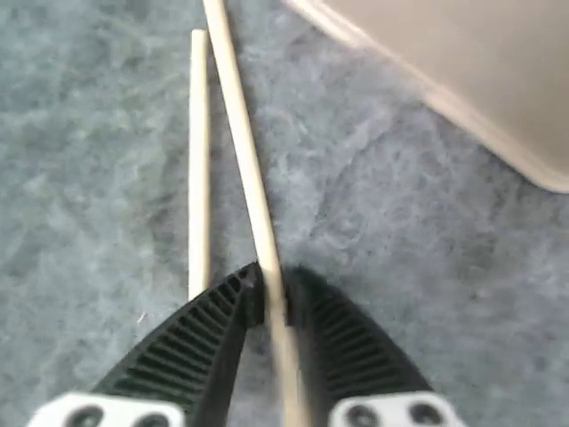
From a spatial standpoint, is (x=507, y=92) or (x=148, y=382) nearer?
(x=148, y=382)

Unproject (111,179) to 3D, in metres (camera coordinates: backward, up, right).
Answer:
(-0.118, 0.010, -0.053)

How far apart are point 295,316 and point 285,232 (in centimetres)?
2.4

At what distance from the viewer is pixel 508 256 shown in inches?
4.71

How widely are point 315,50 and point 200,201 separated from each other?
0.181 feet

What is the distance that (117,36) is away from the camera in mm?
118

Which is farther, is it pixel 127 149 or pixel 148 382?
pixel 127 149

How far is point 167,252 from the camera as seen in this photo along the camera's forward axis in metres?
0.118

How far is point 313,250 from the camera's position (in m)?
0.119

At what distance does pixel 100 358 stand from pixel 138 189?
0.051m

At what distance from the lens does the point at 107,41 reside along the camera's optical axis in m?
0.118

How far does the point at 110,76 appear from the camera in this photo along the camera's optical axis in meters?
0.118

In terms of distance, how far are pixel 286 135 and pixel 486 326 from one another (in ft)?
0.269

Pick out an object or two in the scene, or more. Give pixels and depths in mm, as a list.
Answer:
- loose chopstick (241, 151): 116 mm

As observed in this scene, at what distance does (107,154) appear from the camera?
0.118 m

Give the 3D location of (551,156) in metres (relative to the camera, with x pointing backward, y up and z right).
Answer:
(-0.114, 0.016, 0.073)

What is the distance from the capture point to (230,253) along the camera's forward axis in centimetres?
11.9
